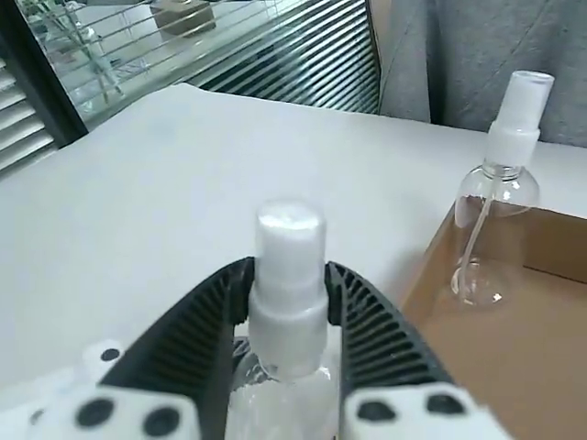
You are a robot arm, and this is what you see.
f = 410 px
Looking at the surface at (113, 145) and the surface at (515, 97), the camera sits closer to the surface at (515, 97).
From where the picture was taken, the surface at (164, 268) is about 389 mm away.
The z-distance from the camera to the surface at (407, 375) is 88 mm.
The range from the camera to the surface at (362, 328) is 105 mm.
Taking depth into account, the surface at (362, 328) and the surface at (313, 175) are 382 mm apart.
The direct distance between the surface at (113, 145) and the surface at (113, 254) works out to 278 mm.
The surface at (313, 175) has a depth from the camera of 479 mm.
